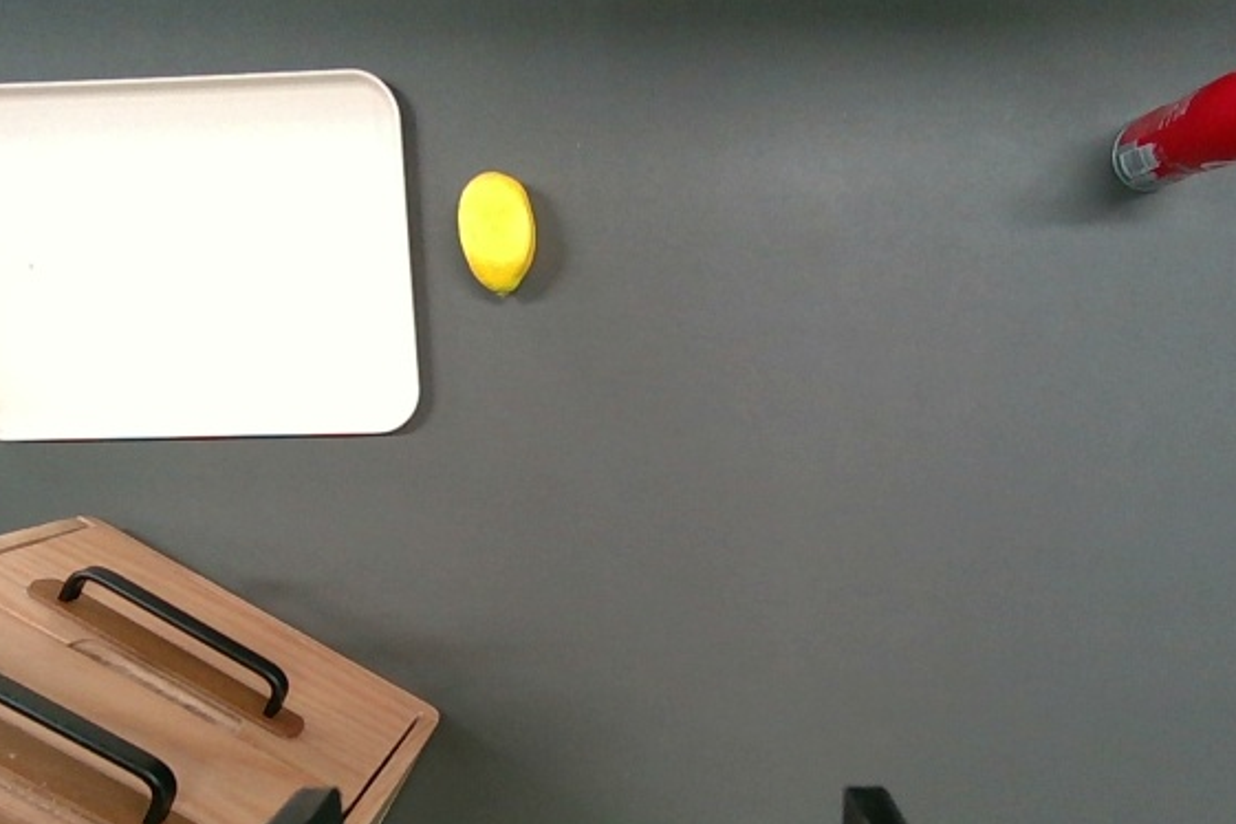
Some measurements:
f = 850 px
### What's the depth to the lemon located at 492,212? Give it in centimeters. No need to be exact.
Somewhere near 61 cm.

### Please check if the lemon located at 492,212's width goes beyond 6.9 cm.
nope

